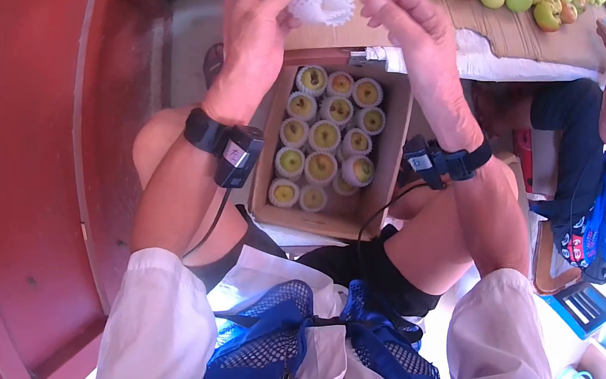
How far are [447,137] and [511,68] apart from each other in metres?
0.30

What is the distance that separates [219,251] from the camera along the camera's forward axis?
0.41 metres

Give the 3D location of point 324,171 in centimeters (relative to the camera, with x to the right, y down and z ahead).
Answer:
(5.4, -4.5, 71.0)

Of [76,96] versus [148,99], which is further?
[148,99]

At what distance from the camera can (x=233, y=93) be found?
0.27 metres

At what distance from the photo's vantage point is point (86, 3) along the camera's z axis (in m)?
0.38

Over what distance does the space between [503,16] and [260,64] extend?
0.48 metres

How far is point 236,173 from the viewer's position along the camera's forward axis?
285mm

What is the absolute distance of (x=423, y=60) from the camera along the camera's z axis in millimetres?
216

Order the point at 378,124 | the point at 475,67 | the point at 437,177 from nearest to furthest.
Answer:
the point at 437,177, the point at 475,67, the point at 378,124

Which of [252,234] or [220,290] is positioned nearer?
[220,290]

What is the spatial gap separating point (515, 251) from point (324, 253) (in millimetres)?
369

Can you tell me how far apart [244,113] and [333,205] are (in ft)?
1.73

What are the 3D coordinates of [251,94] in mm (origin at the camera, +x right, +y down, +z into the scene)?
(-53, -98, 282)

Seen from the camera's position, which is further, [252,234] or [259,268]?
[252,234]

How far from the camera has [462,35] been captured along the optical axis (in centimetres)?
38.2

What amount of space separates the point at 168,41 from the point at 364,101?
0.65 meters

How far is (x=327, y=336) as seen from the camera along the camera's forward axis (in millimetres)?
257

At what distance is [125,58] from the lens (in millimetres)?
563

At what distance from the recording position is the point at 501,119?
0.73 metres

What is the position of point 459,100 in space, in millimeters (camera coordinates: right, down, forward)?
(154, -83, 238)

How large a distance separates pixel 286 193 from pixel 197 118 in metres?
0.46

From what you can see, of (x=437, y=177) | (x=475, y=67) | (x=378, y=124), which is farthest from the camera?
(x=378, y=124)
